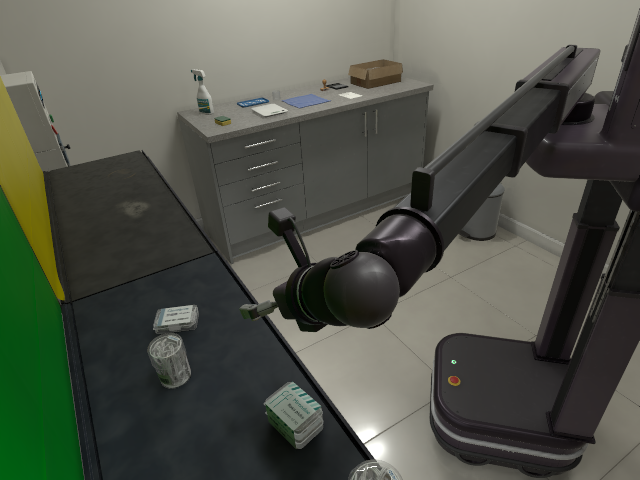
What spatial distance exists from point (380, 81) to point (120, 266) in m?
2.57

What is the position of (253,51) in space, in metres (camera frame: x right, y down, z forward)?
(-0.456, -1.292, 2.961)

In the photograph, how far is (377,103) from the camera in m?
2.98

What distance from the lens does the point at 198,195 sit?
10.319ft

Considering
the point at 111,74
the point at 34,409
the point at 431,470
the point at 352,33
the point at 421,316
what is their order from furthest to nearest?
the point at 352,33 > the point at 111,74 > the point at 421,316 > the point at 431,470 > the point at 34,409

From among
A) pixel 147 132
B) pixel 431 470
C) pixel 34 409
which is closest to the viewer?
pixel 34 409

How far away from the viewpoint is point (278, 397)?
26.21 inches

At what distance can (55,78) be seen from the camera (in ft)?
8.05

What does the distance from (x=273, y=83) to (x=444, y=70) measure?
1.25 m

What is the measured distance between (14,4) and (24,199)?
6.200 ft

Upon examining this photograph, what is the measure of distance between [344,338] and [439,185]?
6.160ft

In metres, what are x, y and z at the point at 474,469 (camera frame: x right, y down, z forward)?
(0.606, 0.900, 1.695)

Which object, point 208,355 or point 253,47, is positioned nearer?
point 208,355

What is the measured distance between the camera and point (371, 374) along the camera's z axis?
210.8 cm

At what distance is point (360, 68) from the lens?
10.151 ft

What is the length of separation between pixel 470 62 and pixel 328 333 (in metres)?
2.06

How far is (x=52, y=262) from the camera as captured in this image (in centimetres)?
105.7

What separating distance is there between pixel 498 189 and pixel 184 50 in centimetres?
221.4

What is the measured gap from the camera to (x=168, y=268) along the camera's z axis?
1.05 metres

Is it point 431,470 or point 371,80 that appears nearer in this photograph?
point 431,470

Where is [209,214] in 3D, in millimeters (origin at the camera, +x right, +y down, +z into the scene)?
(-775, -179, 3029)

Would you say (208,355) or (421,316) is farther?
(421,316)

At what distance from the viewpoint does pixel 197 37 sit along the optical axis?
274.0cm
